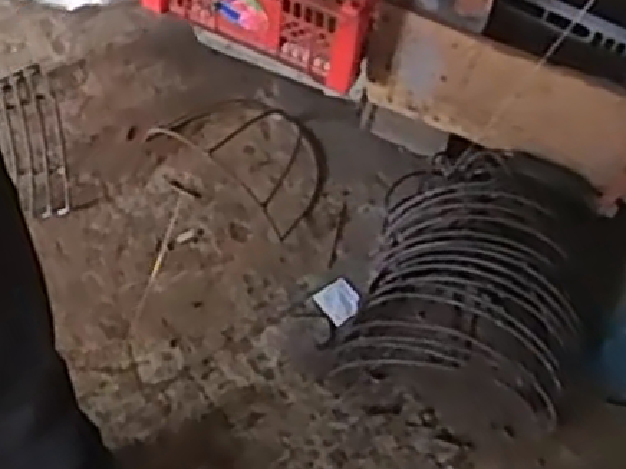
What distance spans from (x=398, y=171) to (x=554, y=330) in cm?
35.6

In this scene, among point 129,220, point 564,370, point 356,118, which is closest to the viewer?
point 564,370

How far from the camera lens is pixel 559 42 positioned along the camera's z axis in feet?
4.05

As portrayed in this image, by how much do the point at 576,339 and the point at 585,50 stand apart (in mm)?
361

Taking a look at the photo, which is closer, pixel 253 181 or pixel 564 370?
pixel 564 370

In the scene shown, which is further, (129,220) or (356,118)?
(356,118)

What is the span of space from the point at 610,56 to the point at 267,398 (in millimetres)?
605

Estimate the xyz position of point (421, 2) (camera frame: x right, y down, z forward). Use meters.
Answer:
(0.133, -0.286, 1.179)

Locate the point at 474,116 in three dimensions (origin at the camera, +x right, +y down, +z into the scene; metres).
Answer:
(0.211, -0.156, 1.279)

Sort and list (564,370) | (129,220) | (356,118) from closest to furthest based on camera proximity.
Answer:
(564,370), (129,220), (356,118)

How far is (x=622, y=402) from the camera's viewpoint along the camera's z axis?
130.7 cm

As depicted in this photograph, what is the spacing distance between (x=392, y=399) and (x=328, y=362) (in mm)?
90

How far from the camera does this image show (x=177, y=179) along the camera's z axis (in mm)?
1348

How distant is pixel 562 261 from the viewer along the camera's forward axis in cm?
119.4

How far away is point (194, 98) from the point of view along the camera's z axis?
1418 mm

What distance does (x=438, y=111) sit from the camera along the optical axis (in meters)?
1.30

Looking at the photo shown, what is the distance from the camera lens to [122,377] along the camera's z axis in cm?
119.9

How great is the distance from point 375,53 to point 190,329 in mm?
430

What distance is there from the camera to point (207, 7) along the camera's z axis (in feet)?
4.16

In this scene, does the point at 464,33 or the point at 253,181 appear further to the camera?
the point at 253,181

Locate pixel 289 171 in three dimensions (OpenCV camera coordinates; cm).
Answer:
(-3.4, -9.1, 137.5)

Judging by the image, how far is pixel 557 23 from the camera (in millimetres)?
1228

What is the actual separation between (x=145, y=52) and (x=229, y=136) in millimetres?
201
